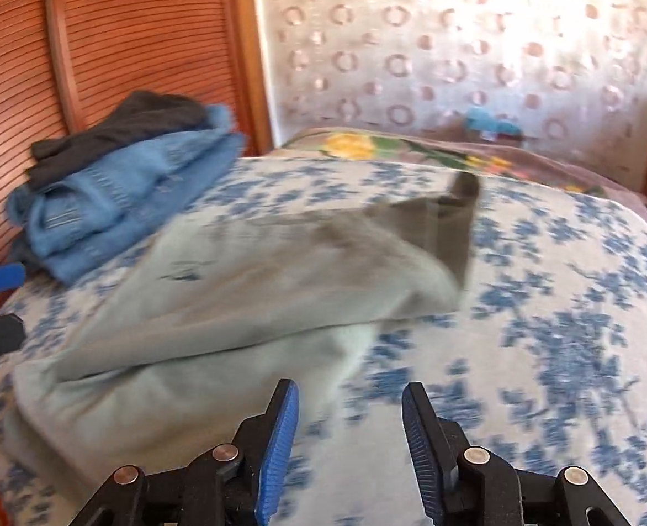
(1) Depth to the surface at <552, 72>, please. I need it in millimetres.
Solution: 1336 mm
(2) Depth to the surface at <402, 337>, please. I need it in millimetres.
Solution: 184 mm
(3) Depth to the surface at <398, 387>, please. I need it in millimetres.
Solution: 158 mm
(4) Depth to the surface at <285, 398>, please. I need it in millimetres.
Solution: 102 mm
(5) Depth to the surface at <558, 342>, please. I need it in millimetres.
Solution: 161 mm
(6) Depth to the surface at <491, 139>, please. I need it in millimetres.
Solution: 1570 mm
